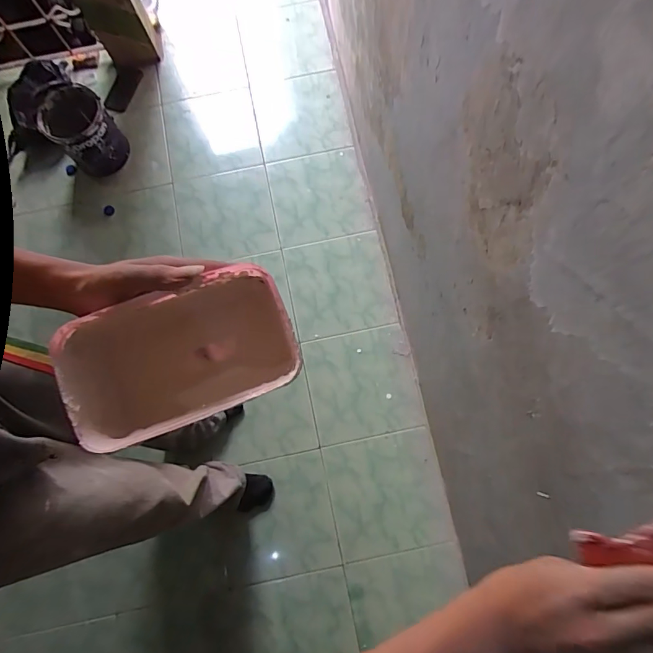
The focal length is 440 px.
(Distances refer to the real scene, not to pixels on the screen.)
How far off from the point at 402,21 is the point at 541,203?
1.737 feet

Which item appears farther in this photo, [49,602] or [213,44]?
[213,44]

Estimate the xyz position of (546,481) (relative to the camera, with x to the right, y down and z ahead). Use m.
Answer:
(0.287, 0.202, 0.573)

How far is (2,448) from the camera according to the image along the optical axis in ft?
1.639

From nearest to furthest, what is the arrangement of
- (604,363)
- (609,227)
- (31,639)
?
(609,227) → (604,363) → (31,639)

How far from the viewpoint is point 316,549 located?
1.134 metres

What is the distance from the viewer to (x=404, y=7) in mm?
752

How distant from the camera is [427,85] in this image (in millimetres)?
713

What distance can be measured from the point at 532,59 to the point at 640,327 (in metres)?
0.259

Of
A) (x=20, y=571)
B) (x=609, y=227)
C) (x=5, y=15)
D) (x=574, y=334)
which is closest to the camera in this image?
(x=609, y=227)

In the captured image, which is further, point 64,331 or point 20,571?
point 20,571

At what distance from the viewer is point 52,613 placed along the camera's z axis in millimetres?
1127

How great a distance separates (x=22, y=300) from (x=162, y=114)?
4.082ft

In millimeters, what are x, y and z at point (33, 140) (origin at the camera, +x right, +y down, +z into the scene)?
(-901, -572, 1350)

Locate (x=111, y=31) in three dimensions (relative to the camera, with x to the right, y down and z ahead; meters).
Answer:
(-0.673, -0.926, 1.378)

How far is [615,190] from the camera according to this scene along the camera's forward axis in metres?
0.335

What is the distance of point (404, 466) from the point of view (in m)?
1.184

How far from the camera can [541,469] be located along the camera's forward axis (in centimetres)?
58.0

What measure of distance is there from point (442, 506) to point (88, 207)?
1386 mm

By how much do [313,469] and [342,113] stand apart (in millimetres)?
1094

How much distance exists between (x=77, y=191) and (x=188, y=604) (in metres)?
1.257

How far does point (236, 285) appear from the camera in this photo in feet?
1.441

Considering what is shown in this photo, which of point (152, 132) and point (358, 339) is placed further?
point (152, 132)
